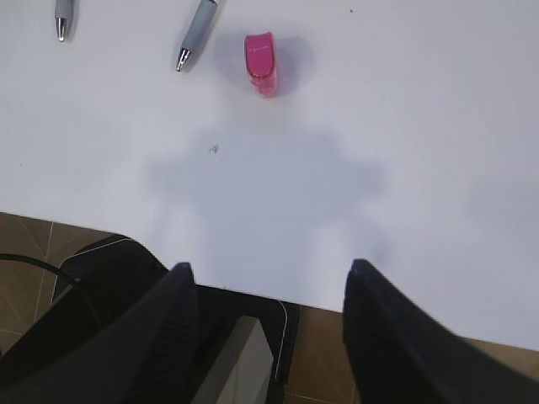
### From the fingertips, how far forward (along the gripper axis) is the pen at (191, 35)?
approx. 217 mm

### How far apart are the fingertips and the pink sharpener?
approx. 177 mm

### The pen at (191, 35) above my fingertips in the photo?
yes

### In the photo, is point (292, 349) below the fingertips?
yes

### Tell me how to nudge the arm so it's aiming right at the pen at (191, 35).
50 mm to the left, then 48 mm up

